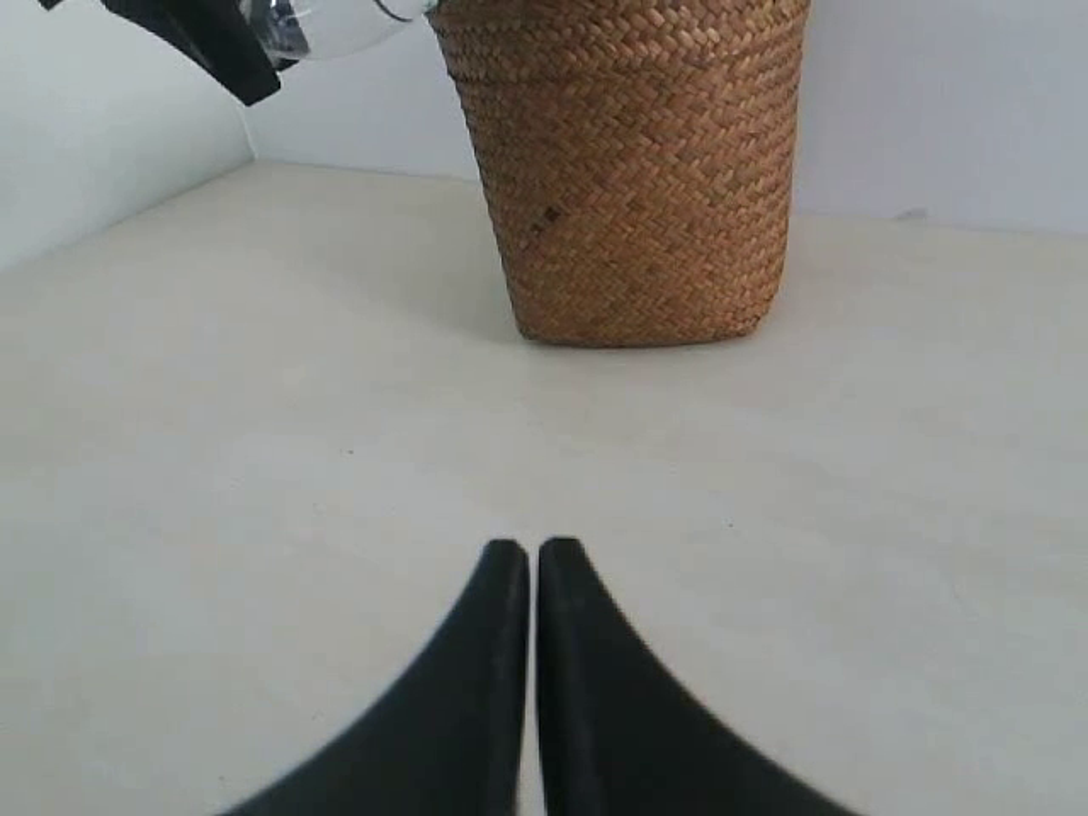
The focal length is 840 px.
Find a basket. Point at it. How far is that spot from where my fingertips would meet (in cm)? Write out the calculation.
Where the fingertips would meet: pixel (536, 597), depth ≈ 12.0 cm
Basket: pixel (633, 123), depth ≈ 45.6 cm
Forward = object depth − fingertip depth = 45.6 − 12.0 = 33.6 cm
Right of the fingertips ≈ 5.1 cm
Down from the fingertips ≈ -16.8 cm
Total distance = √(forward² + right² + down²) = √(33.6² + 5.1² + (-16.8)²) = 37.9 cm
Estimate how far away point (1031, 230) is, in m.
0.60
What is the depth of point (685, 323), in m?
0.53
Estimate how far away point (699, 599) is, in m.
0.37
